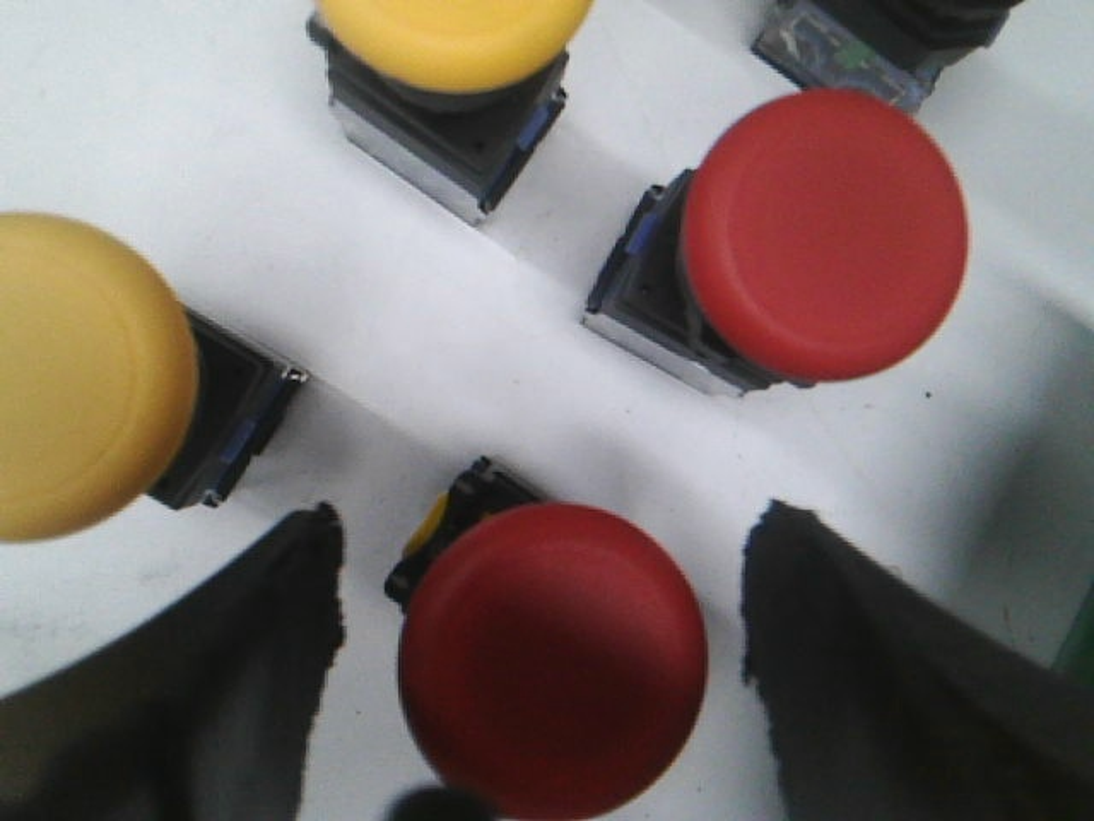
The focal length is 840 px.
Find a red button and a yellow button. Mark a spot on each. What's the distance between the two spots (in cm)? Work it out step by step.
Red button: at (826, 235), depth ≈ 11.2 cm
Yellow button: at (96, 341), depth ≈ 9.7 cm
Difference in the image plane ≈ 9.0 cm
Depth difference = 11.2 - 9.7 = 1.5 cm
Distance = sqrt(difference in the image plane^2 + depth difference^2) = sqrt(9.0^2 + 1.5^2) = 9.1 cm
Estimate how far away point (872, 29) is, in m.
0.163
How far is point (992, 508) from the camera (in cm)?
19.2
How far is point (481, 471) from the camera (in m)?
0.145
